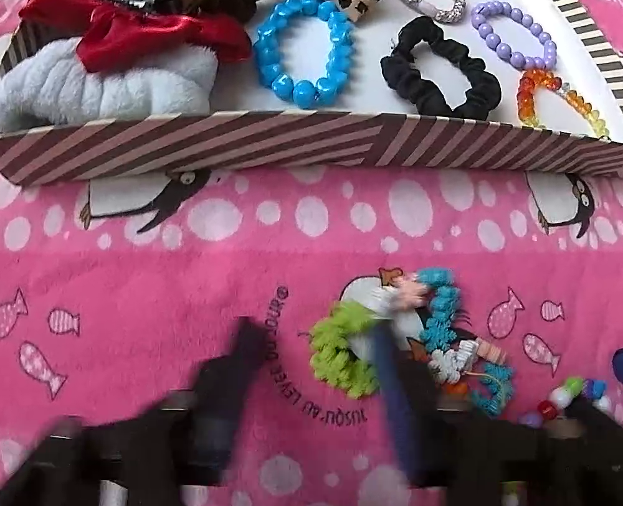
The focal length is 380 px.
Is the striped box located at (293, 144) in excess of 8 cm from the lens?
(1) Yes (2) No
(1) Yes
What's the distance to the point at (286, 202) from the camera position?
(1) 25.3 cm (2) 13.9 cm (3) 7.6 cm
(2) 13.9 cm
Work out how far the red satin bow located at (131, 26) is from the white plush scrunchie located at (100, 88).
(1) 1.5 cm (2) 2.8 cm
(2) 2.8 cm
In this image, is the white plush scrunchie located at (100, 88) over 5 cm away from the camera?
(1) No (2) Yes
(2) Yes
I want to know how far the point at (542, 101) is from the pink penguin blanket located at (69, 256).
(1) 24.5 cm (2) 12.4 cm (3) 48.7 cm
(1) 24.5 cm
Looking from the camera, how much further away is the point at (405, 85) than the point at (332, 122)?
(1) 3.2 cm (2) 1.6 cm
(1) 3.2 cm
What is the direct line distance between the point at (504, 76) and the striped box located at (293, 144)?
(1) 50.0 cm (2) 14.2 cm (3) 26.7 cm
(2) 14.2 cm
